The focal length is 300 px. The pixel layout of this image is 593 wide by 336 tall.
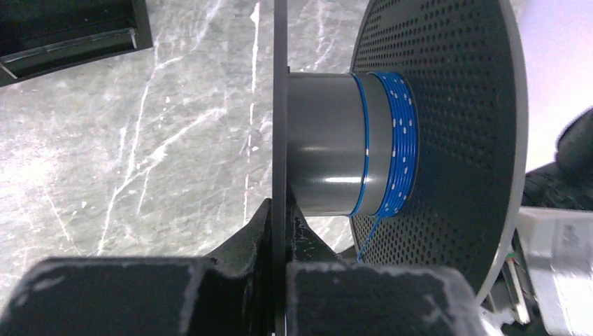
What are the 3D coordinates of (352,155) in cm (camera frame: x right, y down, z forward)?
(2.7, -0.7, 14.1)

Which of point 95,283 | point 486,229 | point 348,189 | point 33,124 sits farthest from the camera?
point 33,124

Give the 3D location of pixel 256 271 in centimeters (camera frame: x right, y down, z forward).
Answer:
(-0.9, 2.3, 6.7)

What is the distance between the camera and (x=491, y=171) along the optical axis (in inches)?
3.95

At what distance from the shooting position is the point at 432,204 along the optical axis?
0.437ft

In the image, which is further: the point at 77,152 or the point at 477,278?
the point at 77,152

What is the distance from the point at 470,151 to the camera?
110mm

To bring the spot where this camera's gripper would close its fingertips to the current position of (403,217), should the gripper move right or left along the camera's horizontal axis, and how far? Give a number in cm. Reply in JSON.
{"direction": "right", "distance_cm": 6.2}

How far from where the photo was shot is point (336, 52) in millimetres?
418

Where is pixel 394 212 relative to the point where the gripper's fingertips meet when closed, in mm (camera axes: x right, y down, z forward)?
(59, 5, 12)

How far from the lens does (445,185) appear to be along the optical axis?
0.12m

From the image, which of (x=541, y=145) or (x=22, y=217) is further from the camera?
(x=541, y=145)

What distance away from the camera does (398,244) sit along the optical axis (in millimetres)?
157

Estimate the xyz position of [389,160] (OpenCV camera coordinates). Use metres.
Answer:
(0.045, -0.004, 0.145)

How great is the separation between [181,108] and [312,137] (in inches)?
9.77

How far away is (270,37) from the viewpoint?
360mm

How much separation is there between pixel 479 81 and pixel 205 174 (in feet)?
1.11

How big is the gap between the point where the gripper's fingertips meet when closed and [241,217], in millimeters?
316

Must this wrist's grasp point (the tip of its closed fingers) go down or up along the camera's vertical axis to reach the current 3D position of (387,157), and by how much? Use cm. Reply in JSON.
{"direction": "up", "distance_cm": 2.3}

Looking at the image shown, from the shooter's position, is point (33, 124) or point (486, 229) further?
point (33, 124)

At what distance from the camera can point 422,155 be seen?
0.14 meters

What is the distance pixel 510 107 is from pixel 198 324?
105mm

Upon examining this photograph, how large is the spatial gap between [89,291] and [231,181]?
38.8cm

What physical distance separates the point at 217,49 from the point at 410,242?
0.944ft

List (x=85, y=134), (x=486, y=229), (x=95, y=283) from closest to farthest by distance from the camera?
(x=95, y=283)
(x=486, y=229)
(x=85, y=134)

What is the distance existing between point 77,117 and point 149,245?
0.588 feet

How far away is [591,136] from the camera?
179 mm
